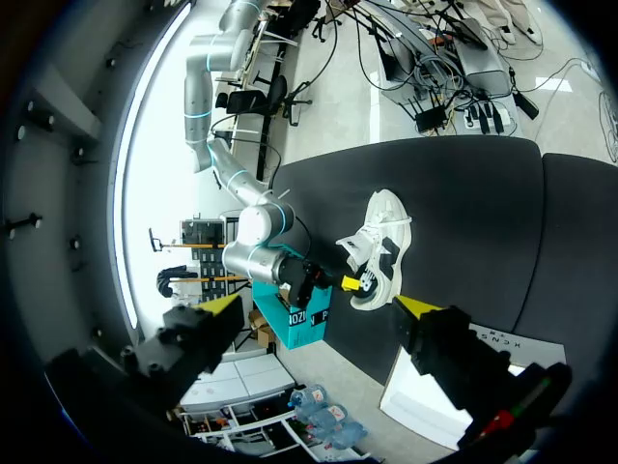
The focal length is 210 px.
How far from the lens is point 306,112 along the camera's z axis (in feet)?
7.438

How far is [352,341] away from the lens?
1.925 feet

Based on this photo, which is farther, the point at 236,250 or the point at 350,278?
the point at 236,250

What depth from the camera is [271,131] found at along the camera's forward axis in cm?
323.2

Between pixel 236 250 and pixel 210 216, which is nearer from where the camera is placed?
pixel 236 250

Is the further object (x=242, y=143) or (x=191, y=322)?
(x=242, y=143)

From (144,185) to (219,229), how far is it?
5.007 feet

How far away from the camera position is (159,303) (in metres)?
2.616

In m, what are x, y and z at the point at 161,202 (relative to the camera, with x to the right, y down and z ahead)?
(-2.387, -0.385, 2.526)

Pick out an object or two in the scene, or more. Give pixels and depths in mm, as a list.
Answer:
- shoe [380,246]: 423 mm

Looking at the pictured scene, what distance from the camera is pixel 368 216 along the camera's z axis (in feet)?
1.571

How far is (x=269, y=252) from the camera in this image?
0.498m

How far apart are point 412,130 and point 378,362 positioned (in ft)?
4.281

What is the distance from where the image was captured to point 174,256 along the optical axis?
2727 mm

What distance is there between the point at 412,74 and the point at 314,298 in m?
1.209

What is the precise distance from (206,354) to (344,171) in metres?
0.634

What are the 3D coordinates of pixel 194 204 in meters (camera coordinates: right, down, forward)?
(-1.897, -0.360, 2.831)

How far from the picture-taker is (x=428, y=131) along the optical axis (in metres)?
0.957
